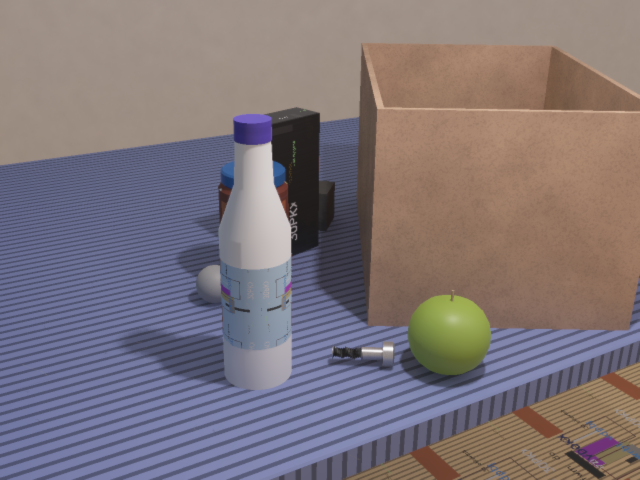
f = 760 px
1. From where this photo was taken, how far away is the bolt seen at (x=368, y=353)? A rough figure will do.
~687 mm
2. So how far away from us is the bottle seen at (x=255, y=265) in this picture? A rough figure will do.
~611 mm
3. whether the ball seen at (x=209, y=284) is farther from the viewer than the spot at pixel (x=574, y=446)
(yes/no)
no
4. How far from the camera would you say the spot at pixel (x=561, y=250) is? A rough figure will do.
~727 mm
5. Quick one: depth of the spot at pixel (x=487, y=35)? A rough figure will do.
~3287 mm
